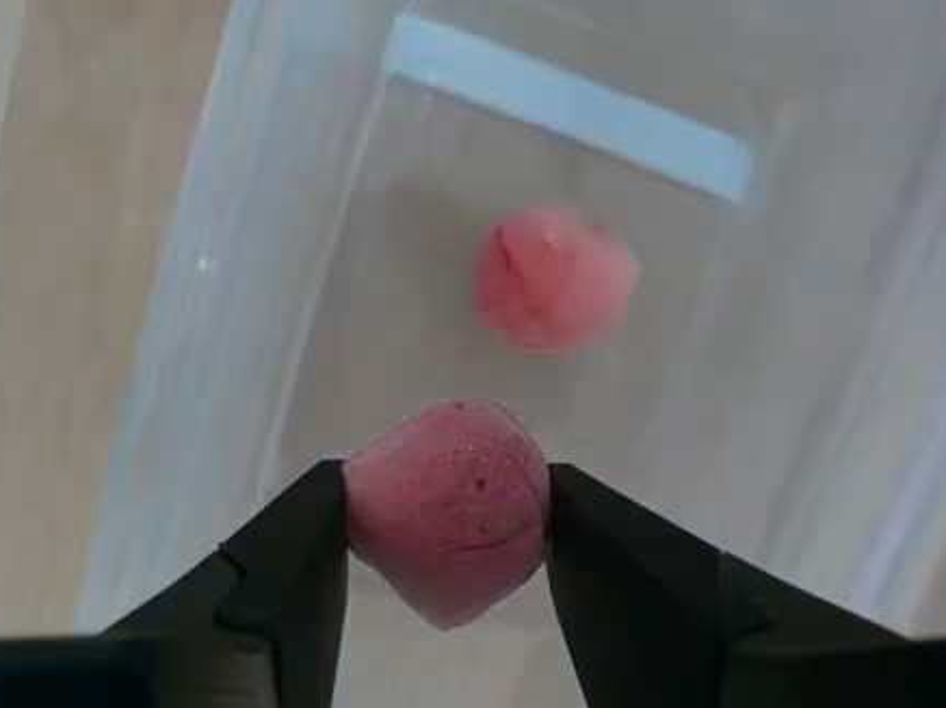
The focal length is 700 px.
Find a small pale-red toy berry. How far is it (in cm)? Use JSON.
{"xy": [447, 509], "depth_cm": 9.1}
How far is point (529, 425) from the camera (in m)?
0.158
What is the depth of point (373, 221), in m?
0.147
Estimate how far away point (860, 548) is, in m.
0.171
